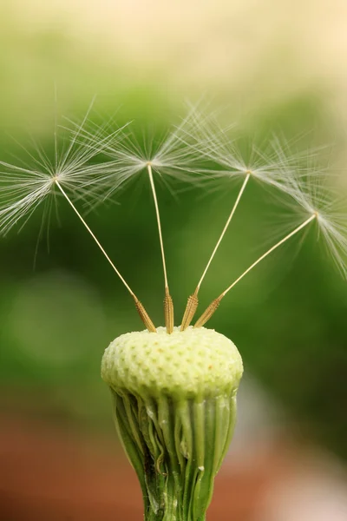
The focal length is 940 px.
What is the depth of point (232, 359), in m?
0.069
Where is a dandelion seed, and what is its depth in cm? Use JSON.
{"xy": [149, 163], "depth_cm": 8.0}
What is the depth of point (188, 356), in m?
0.067
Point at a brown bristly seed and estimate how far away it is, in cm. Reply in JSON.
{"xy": [168, 312], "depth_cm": 7.1}
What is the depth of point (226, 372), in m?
0.068
